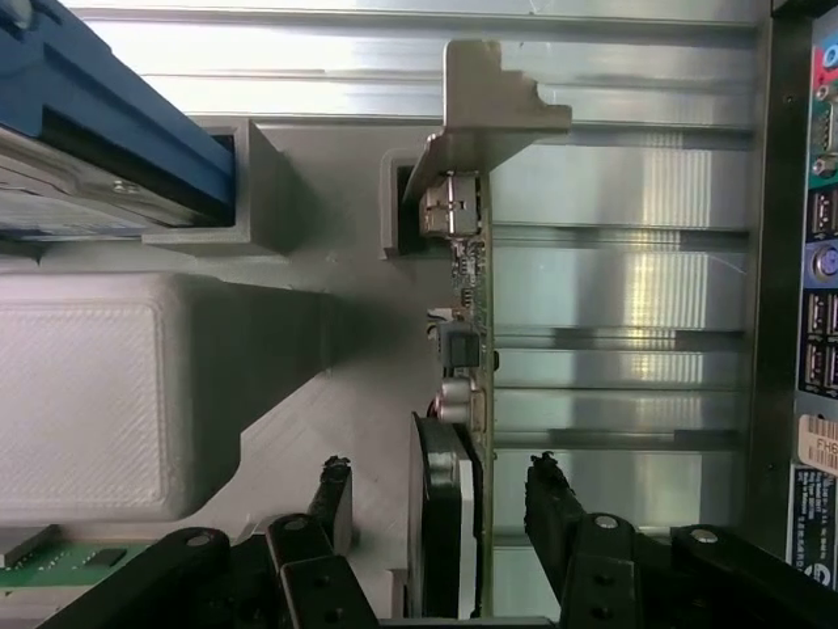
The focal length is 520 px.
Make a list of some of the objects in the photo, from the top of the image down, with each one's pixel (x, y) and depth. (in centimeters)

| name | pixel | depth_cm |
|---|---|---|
| white plastic box | [123, 396] | 5.5 |
| green circuit board | [60, 564] | 18.1 |

